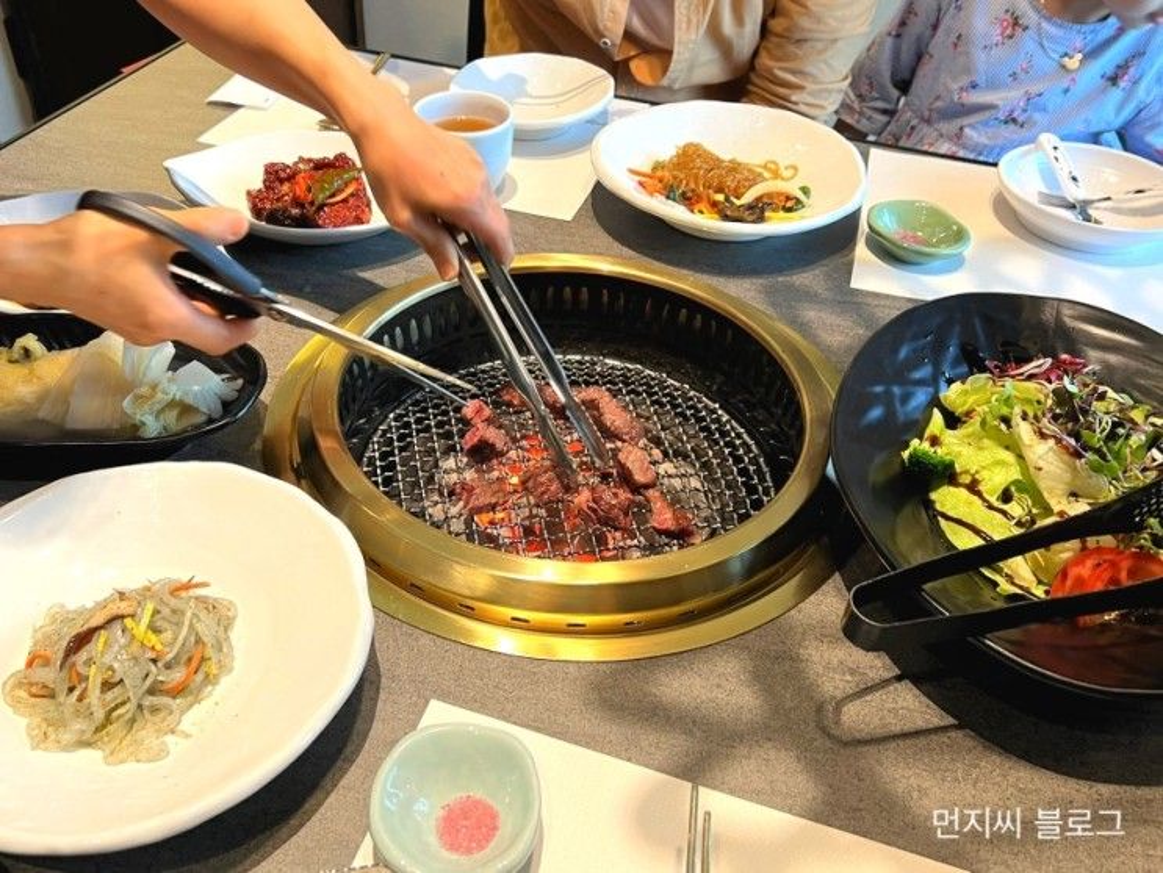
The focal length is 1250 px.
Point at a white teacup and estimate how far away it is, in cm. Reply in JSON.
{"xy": [475, 125], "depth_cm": 100.6}
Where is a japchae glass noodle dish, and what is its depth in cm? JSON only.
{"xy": [725, 186], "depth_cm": 103.7}
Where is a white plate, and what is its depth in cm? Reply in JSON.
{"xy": [741, 144], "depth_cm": 109.1}
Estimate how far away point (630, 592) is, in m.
0.717
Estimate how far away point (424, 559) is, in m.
0.722
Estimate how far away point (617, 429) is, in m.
0.867
